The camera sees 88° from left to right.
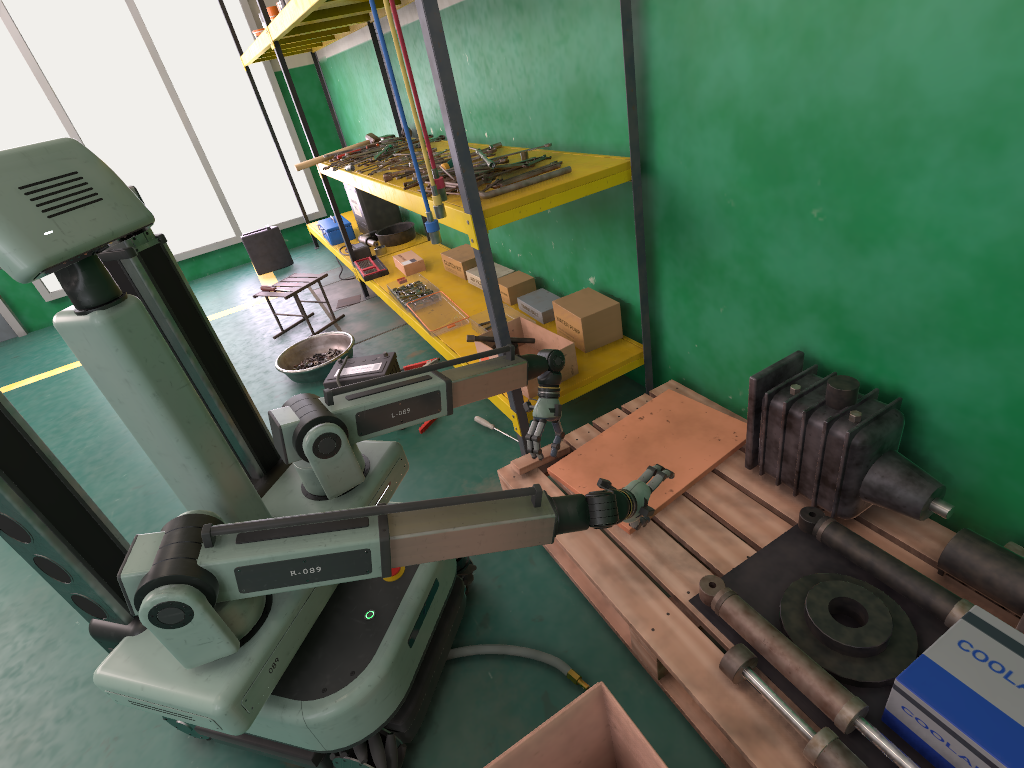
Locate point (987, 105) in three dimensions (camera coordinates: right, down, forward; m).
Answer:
(0.692, -0.405, 0.778)

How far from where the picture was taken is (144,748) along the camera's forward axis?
113.4 centimetres

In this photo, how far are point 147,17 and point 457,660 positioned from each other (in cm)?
450.6

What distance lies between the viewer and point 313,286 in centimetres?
354.9

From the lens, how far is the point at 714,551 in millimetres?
1136

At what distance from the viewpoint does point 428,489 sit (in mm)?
1651

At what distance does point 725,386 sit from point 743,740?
908 millimetres

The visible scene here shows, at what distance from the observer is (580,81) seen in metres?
1.529

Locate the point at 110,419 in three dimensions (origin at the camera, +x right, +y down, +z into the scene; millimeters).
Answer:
(-1859, 164, 2474)

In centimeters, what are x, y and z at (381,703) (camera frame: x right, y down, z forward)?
(-22.3, 54.6, 91.4)

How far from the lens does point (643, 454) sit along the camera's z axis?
1.401 metres

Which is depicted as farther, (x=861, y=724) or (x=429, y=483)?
(x=429, y=483)

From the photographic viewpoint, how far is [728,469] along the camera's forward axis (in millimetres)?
1324

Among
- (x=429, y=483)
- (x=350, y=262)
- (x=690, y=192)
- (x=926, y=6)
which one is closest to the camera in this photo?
(x=926, y=6)

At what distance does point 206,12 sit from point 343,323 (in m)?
2.651

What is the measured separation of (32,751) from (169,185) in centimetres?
390.2

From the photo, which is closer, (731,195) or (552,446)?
(731,195)

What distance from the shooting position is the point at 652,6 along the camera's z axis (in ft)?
3.978

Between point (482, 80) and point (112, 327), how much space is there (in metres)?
1.697

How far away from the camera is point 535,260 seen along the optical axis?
222.6 cm

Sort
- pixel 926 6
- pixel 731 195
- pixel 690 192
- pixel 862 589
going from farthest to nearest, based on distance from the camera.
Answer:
pixel 690 192
pixel 731 195
pixel 862 589
pixel 926 6

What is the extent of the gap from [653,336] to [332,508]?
1.121 meters

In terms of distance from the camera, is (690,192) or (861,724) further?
(690,192)
